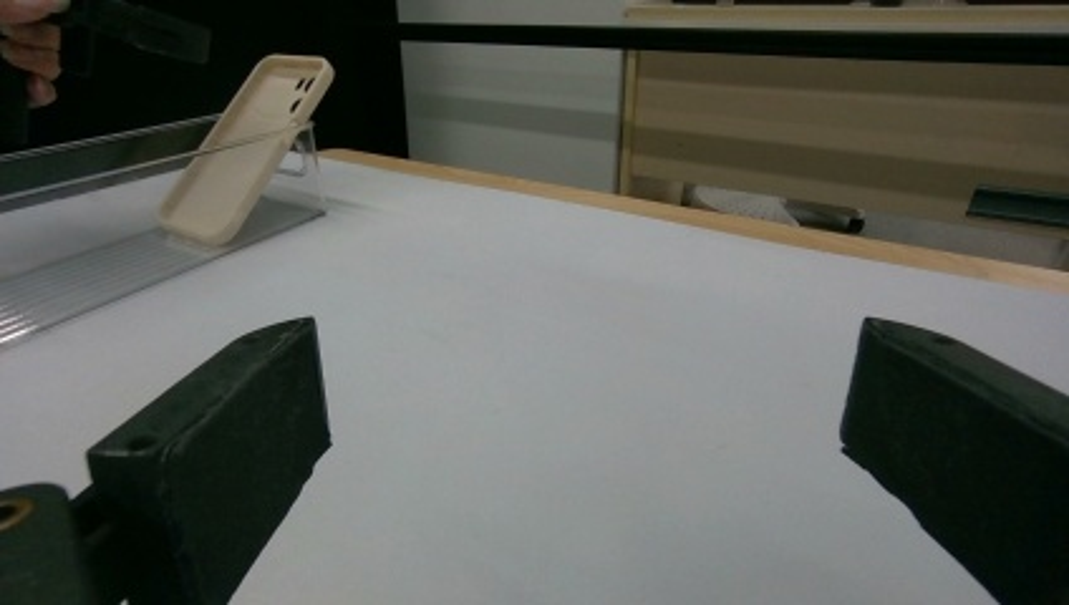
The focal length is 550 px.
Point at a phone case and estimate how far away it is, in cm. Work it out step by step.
Position in the image: (213, 195)
Opposite edges: (186, 237), (307, 56)
Size in pixels = sqrt((307 - 186)**2 + (237 - 56)**2) = 218 px
Actual size ~ 17.1 cm
Depth = focal length * actual size / size in pixels = 550 * 17.1 / 218 = 43.1 cm
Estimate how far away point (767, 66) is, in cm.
124.7
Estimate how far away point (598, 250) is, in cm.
38.3
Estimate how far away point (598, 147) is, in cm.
152.1
